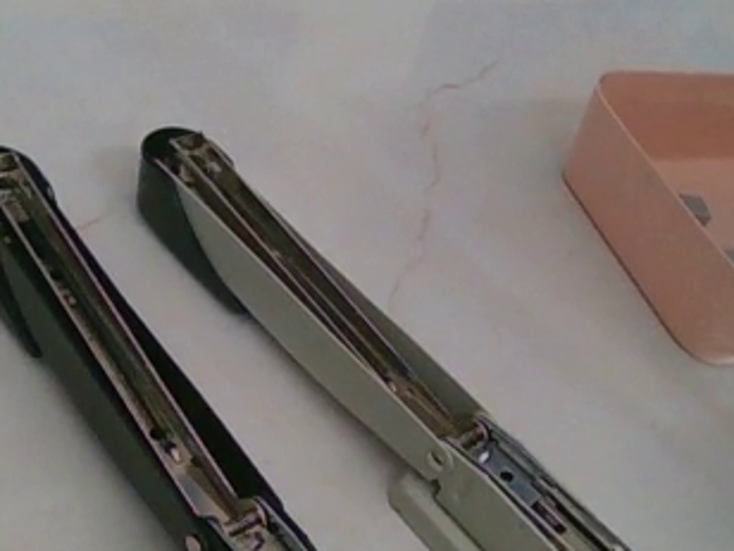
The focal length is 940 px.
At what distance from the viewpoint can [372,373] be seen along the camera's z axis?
0.869ft

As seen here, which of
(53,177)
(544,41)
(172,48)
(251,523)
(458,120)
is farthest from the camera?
(544,41)

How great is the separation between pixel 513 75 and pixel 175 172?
0.217m

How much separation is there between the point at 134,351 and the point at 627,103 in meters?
0.259

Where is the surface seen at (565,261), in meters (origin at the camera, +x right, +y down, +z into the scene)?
(0.078, -0.005, 0.375)

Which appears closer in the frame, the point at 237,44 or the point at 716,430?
the point at 716,430

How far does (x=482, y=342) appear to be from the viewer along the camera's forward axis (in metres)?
0.328

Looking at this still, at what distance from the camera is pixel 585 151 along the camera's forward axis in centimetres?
39.6

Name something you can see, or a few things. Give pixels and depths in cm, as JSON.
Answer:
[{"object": "salmon-pink tray", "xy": [675, 256], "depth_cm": 35.2}]

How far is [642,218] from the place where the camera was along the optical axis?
368 mm

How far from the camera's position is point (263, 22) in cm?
42.6

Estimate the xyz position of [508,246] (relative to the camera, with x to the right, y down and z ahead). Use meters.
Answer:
(0.055, -0.011, 0.370)

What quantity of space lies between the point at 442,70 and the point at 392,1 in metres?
0.055

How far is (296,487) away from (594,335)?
0.141 m

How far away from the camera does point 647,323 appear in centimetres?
36.4

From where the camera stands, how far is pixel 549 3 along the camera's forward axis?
530mm

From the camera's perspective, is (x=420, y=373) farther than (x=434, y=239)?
No

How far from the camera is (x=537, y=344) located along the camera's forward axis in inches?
13.22
